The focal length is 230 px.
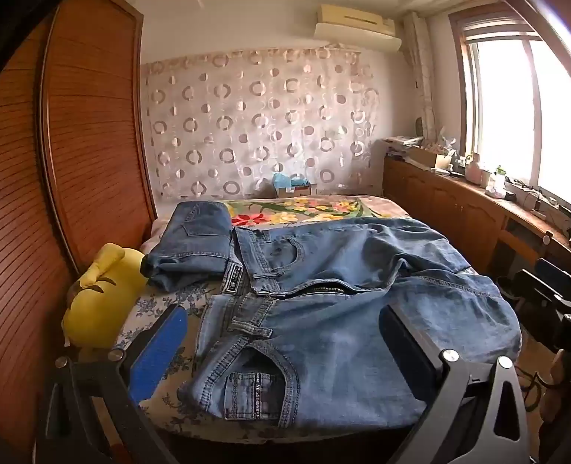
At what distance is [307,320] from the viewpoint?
252mm

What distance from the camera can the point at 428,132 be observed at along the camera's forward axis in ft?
5.74

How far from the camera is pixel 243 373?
0.694 feet

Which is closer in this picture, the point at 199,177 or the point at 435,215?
the point at 435,215

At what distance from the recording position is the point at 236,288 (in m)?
0.35

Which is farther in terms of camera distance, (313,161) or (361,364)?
(313,161)

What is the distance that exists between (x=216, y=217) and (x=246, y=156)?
5.403 feet

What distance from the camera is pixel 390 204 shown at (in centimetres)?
143.8

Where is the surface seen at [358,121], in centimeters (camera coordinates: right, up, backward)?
(70.8, 107.5, -197.9)

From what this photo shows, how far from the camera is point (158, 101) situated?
1.64 metres

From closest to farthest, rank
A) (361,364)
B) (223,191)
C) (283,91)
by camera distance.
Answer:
1. (361,364)
2. (283,91)
3. (223,191)

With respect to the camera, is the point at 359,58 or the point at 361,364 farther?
the point at 359,58

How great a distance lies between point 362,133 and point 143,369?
93.08 inches

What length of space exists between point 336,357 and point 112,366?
0.773 feet

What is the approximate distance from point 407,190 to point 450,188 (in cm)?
54.7

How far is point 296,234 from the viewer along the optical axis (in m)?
0.51

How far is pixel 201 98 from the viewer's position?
1711 millimetres

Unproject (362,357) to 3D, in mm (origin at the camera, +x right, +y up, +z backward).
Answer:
(92, -146, -231)

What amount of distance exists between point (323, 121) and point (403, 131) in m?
0.92

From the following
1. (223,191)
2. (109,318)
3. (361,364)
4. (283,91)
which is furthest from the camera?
(223,191)

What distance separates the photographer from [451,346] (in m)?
0.22

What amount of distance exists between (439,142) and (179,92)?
2.40 m

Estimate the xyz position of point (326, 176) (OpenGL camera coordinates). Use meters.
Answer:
(0.394, 0.539, -2.179)
